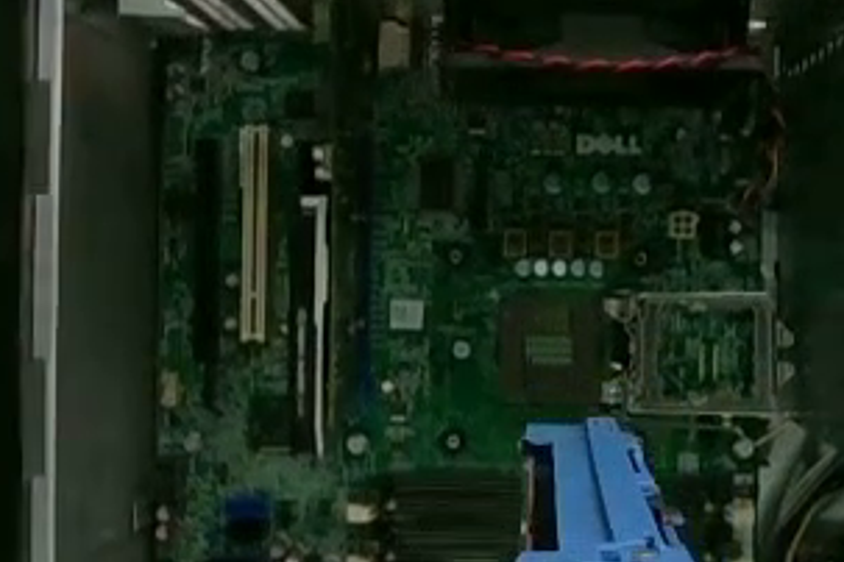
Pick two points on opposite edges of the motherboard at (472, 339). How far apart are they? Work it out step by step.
True span ≈ 24.7 cm
Edges: (162, 336), (783, 344)
Span in the image = √((783 - 162)² + (344 - 336)²) = 621 px
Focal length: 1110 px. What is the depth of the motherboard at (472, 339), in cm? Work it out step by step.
Depth = focal length × true span / span in the image = 1110 × 24.7 / 621 = 44.1 cm
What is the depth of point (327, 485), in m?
0.443
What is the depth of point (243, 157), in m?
0.440
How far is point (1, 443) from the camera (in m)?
0.289
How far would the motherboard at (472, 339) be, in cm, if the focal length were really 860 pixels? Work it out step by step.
Depth = focal length × true span / span in the image = 860 × 24.7 / 621 = 34.2 cm
